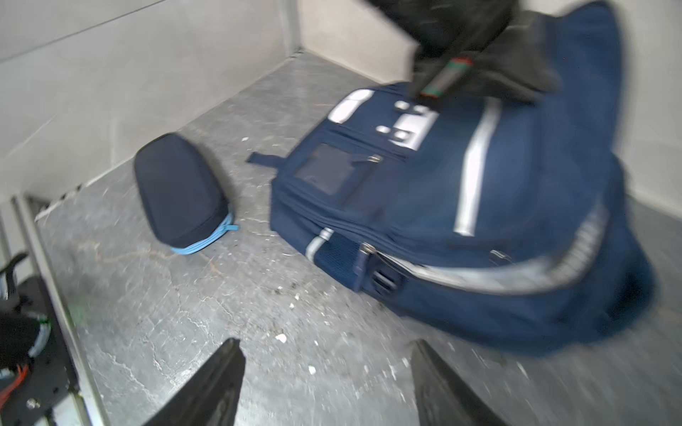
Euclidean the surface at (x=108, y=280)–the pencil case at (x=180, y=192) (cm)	15.9
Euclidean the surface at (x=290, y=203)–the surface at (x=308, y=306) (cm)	13.7
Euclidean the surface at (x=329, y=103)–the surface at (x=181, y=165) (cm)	32.7
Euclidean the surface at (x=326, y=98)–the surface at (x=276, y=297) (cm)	42.9
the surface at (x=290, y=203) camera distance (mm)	350
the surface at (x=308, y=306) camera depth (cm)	32.3
